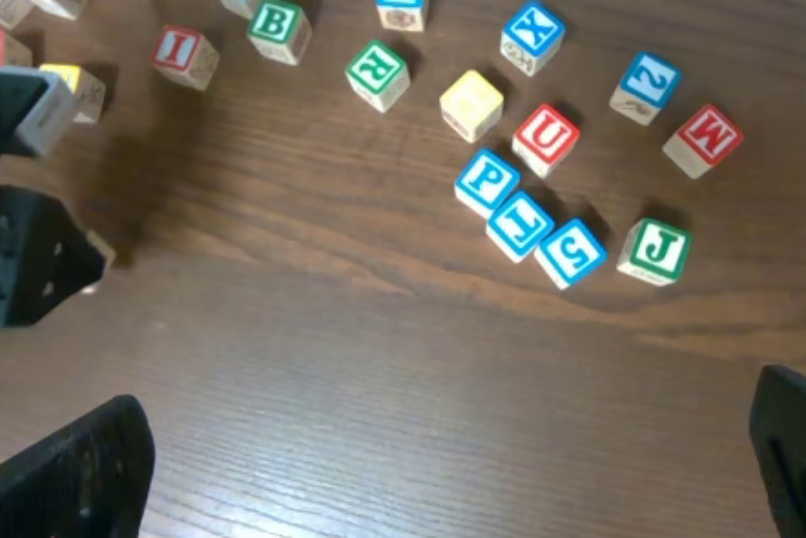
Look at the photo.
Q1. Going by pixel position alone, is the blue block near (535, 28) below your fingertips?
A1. No.

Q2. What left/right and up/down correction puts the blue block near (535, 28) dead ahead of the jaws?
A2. 0.063 m right, 0.023 m up.

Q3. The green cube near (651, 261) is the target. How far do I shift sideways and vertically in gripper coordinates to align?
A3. 0.126 m right, 0.097 m down.

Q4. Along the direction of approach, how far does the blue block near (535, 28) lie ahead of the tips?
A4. Approx. 0.326 m.

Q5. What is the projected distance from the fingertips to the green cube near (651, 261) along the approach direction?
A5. Approx. 0.233 m.

